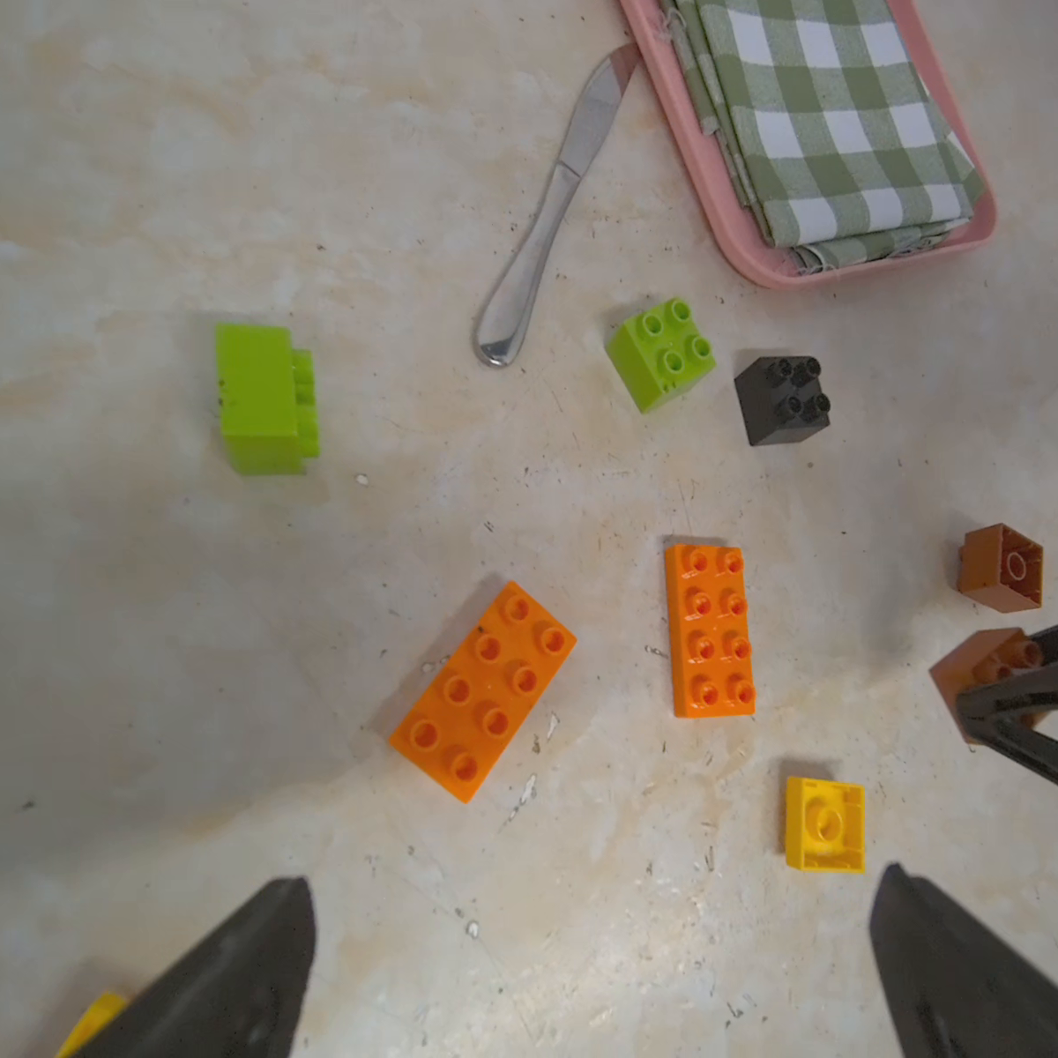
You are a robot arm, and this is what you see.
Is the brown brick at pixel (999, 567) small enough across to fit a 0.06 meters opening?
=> yes
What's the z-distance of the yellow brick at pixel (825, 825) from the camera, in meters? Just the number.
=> 0.235
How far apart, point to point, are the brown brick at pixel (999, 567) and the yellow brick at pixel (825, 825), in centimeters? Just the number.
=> 14.5
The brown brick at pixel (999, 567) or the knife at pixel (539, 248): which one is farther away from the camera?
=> brown brick
